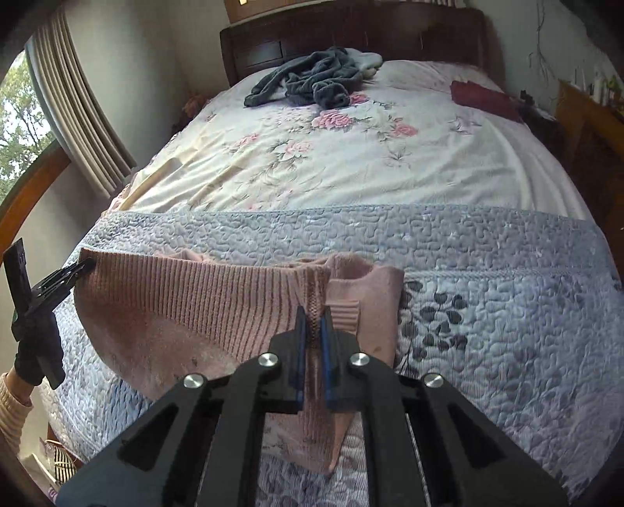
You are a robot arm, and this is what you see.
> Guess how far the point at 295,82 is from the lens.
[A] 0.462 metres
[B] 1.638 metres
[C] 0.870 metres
C
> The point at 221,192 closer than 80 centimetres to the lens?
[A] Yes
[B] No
A
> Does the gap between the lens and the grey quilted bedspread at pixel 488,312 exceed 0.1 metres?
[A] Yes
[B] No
A
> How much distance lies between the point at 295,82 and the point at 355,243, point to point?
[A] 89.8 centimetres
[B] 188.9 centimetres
A
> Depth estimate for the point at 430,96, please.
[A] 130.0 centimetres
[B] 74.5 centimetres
B
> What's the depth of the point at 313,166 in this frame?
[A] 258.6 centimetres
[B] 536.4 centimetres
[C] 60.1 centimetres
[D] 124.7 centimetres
C
